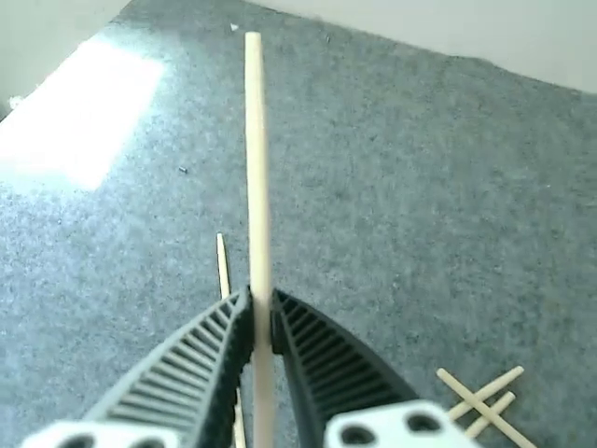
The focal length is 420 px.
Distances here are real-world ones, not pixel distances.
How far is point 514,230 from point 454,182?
0.05m

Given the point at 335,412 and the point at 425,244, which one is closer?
the point at 335,412

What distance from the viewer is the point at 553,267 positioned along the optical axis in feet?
0.93

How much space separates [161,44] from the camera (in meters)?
0.36

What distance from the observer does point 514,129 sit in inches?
12.56

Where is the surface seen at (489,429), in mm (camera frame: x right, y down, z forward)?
(110, 117, 238)

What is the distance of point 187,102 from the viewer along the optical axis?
334 millimetres

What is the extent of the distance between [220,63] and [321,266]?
0.19m

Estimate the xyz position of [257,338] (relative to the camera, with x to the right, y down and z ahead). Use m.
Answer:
(-0.011, 0.036, 0.131)

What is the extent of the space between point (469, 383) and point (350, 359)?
195mm

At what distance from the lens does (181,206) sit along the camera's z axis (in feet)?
0.94

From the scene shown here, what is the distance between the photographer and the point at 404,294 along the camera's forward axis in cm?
27.0

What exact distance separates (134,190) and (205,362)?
0.747ft

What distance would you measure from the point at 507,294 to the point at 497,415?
0.07 meters

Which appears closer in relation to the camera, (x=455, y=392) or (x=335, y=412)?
(x=335, y=412)

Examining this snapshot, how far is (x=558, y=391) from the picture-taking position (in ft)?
0.84

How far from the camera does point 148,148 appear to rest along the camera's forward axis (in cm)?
31.4

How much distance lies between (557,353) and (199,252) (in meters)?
0.23

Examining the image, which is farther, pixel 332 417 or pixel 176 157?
pixel 176 157

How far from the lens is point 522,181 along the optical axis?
11.96 inches

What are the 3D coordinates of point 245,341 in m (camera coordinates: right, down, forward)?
(-0.013, 0.034, 0.119)
